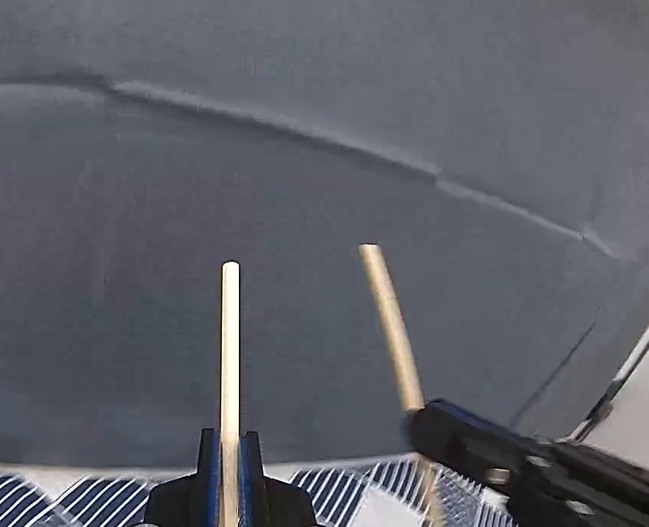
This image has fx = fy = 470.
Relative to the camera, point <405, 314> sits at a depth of 0.371 m.
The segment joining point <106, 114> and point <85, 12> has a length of 0.054 m.
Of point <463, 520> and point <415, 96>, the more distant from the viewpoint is point <463, 520>.
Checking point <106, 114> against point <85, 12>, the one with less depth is point <85, 12>.
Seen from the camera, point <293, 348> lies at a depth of 0.343 m.
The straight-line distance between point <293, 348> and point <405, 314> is 0.094 m.
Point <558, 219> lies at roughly 0.388 m from the camera.
